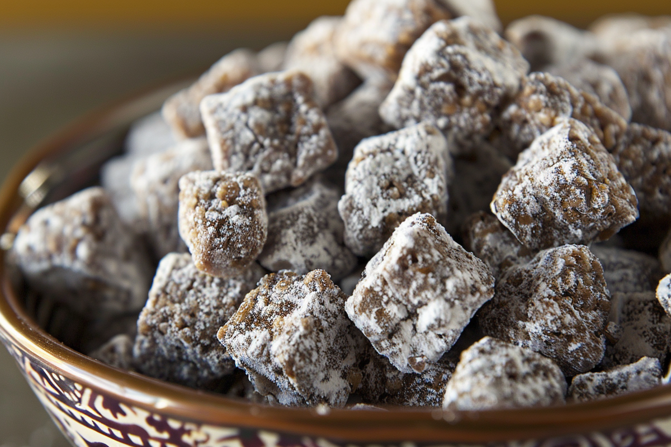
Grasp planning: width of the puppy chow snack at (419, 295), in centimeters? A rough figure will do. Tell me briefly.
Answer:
Around 2 cm, I'd say.
